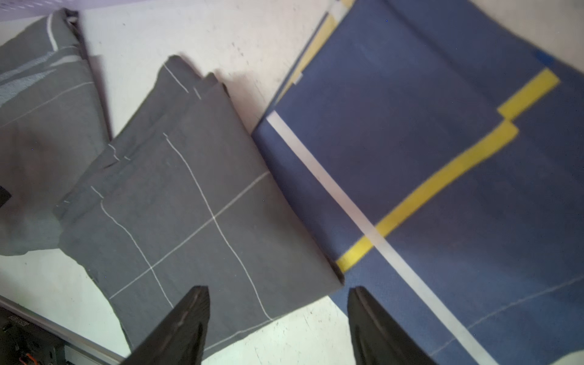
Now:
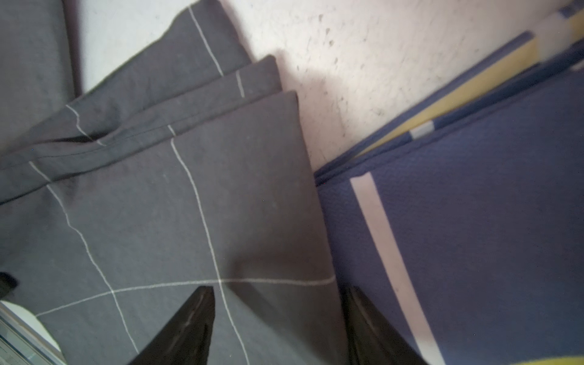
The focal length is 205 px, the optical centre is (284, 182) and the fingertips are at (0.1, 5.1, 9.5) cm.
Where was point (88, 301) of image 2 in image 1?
[138, 280]
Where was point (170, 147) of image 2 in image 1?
[166, 142]
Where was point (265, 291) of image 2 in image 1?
[238, 205]
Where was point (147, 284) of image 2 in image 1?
[172, 248]
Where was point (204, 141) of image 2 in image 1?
[184, 131]
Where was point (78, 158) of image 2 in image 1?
[115, 175]
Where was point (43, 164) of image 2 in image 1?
[96, 187]
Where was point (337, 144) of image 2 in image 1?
[262, 107]
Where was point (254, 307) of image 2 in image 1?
[236, 222]
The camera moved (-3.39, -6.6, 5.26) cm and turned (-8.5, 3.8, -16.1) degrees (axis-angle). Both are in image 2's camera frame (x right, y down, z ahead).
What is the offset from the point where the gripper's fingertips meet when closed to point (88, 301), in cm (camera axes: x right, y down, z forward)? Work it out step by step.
Match in image 1: (138, 280)
Lens distortion: small
Without the rotation = (138, 280) rotated by (8.5, -3.8, 16.1) degrees = (106, 204)
Parallax in y = 204 - 301 = -97 px
Pixels from centre = 204 - 182 = 22 px
Depth = (focal length * move down - pixels from centre * move ahead) / parallax = (205 * (-6.6) - 22 * 5.26) / (-97) = (-1353 - 115.72) / (-97) = -1468.72 / (-97) = 15.1 cm
Right of the camera ~ -14.5 cm
Down from the camera ~ 8.2 cm
Offset = (right, down, depth) - fingertips = (-14.5, 8.2, 15.1) - (0.1, 5.1, 9.5) = (-14.6, 3.1, 5.6) cm
Is that point where the fingertips would close? no
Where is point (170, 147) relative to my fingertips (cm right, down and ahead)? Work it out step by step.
Match in image 1: (166, 142)
Lens distortion: small
Without the rotation = (166, 142) rotated by (8.5, -3.8, 16.1) degrees = (162, 70)
Parallax in y = 70 - 147 = -77 px
Pixels from centre = 70 - 182 = -112 px
Depth = (focal length * move down - pixels from centre * move ahead) / parallax = (205 * (-6.6) - (-112) * 5.26) / (-77) = (-1353 - (-589.12)) / (-77) = -763.88 / (-77) = 9.9 cm
Right of the camera = (x - centre x) * depth / focal length = (170 - 284) * 9.9 / 205 = -5.5 cm
Down from the camera = (y - centre y) * depth / focal length = (147 - 182) * 9.9 / 205 = -1.7 cm
Offset = (right, down, depth) - fingertips = (-5.5, -1.7, 9.9) - (0.1, 5.1, 9.5) = (-5.6, -6.8, 0.4) cm
Is that point where the fingertips would close? no
